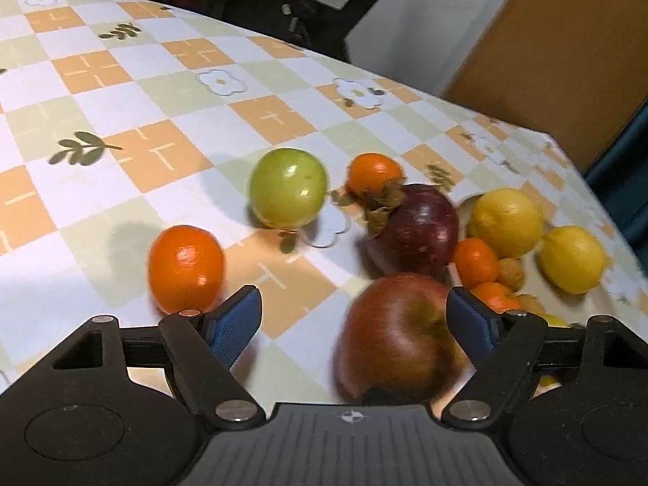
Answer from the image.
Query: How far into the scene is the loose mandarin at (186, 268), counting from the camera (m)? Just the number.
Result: 0.155
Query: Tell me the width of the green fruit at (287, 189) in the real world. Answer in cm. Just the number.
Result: 4.3
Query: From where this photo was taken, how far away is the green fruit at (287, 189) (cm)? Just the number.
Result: 21.2
